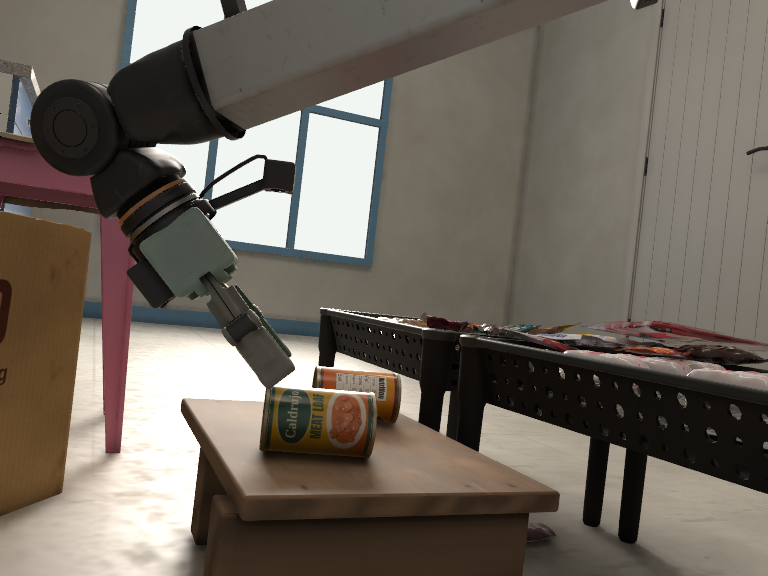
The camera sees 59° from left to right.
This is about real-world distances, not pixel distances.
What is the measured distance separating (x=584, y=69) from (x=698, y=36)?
799mm

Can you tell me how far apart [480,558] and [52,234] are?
52.6 centimetres

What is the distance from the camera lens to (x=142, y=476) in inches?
35.04

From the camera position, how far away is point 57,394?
0.761 meters

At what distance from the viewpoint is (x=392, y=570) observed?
47.5cm

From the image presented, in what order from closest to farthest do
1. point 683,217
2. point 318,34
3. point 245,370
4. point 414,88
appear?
point 318,34 → point 245,370 → point 683,217 → point 414,88

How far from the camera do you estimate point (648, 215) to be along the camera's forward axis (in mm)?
3280

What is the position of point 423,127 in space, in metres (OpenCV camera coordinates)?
(0.235, -0.954, 4.008)

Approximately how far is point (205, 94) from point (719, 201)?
2918mm

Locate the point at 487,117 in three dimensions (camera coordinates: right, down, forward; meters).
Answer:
(0.642, -1.057, 4.178)

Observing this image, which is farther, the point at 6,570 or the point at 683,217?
the point at 683,217

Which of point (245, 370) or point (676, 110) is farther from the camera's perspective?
point (676, 110)

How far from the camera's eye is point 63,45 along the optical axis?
3.240 meters

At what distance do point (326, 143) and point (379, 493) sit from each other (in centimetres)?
346.0

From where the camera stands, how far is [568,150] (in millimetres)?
3902

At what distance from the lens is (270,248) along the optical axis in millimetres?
3628

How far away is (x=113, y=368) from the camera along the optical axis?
3.226 ft

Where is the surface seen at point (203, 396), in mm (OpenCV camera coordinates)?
(-409, 246, 1526)

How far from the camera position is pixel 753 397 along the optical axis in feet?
1.436

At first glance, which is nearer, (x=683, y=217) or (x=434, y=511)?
(x=434, y=511)

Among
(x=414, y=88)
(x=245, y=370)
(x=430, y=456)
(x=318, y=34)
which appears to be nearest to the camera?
(x=318, y=34)

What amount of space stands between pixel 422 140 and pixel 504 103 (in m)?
0.633

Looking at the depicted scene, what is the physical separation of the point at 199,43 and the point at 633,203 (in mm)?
3210
